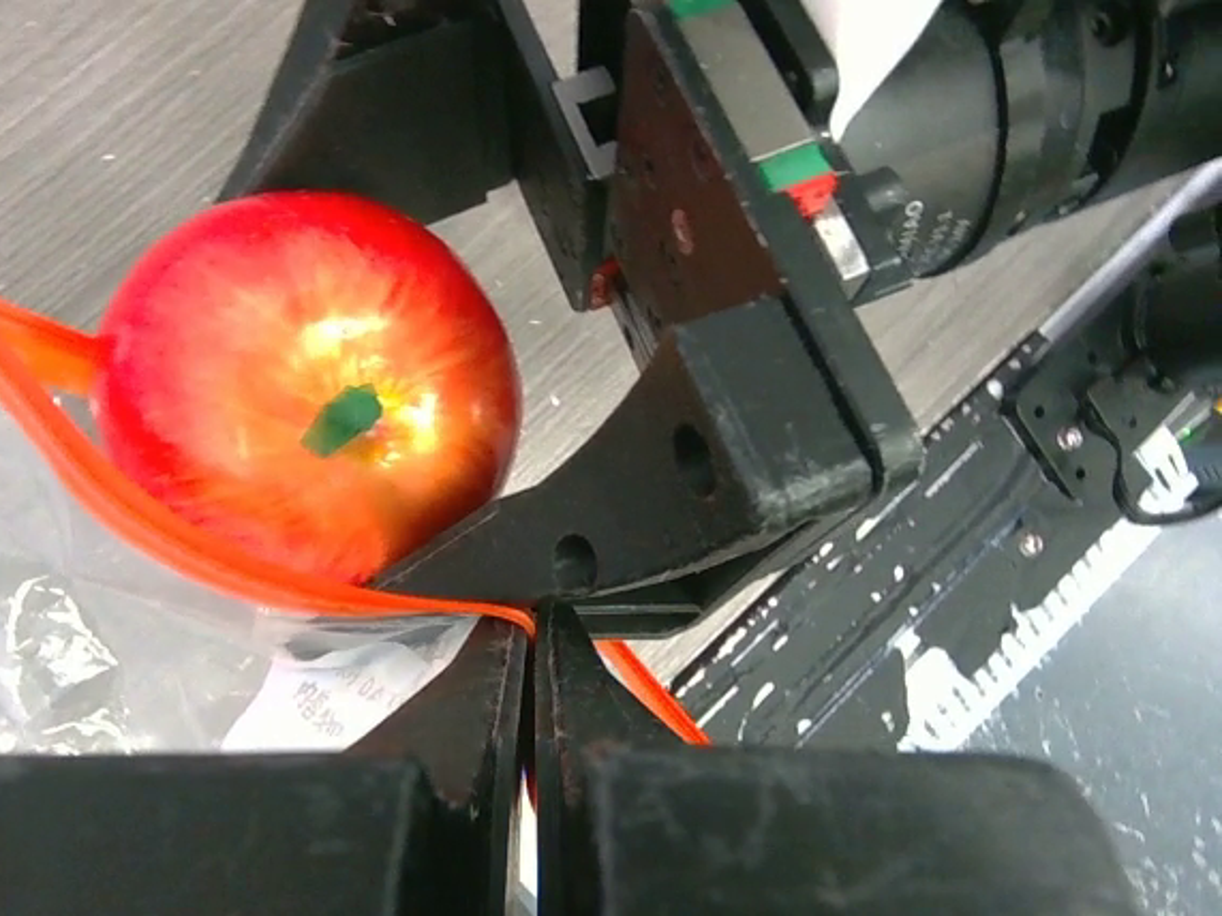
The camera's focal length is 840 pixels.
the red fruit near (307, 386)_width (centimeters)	7.0
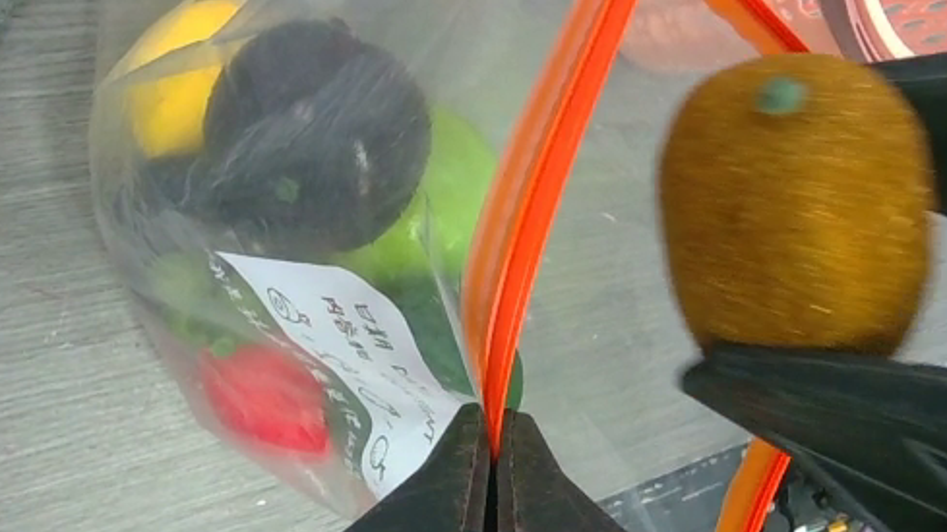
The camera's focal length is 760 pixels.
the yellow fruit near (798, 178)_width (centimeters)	4.3
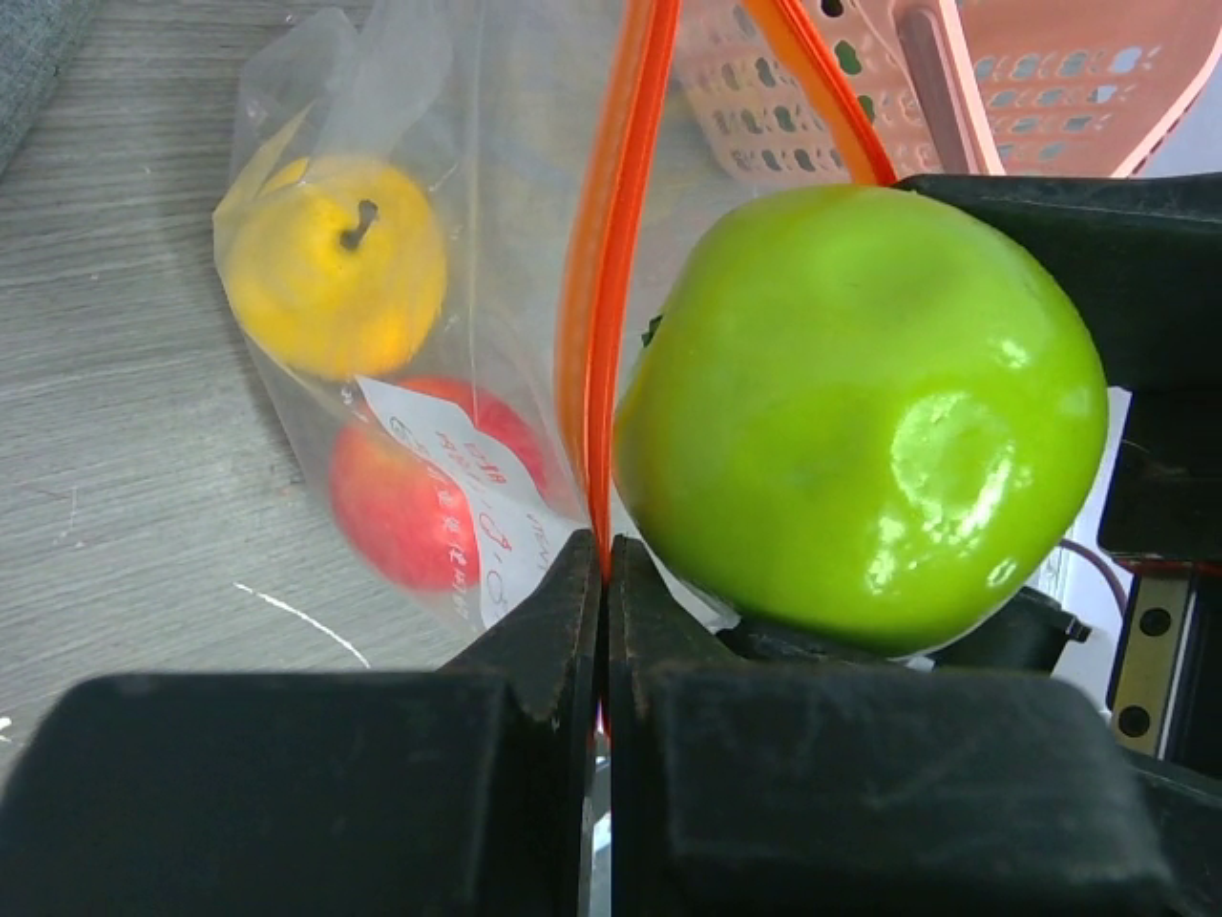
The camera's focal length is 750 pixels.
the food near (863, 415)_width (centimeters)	7.2
